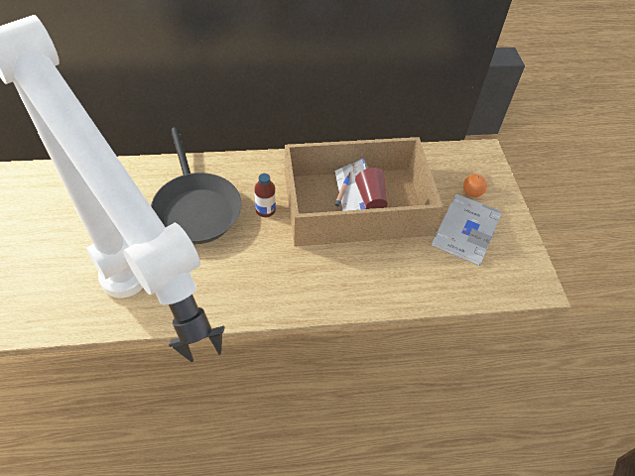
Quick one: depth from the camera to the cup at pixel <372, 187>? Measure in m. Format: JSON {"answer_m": 1.44}
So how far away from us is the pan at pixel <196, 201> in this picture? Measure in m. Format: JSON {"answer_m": 1.57}
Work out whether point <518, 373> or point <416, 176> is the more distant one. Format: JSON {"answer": "point <518, 373>"}
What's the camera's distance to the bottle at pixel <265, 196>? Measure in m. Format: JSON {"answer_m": 1.48}
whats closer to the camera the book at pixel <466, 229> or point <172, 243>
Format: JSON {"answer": "point <172, 243>"}
